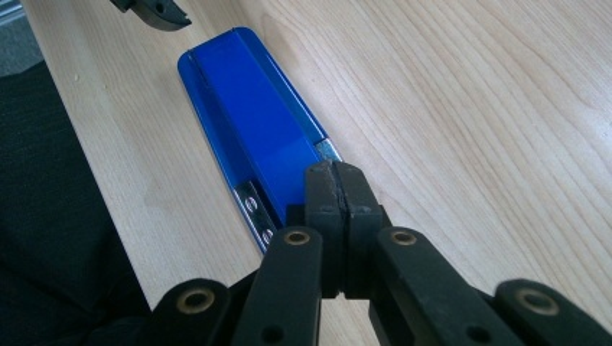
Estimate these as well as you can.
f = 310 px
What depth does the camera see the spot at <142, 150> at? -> about 171 millimetres
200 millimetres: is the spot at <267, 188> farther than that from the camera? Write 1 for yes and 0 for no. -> 0
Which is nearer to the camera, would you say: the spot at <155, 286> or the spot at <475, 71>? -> the spot at <155, 286>
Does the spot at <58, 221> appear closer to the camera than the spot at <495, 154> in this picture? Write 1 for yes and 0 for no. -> 0
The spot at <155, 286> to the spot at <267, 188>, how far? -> about 89 millimetres
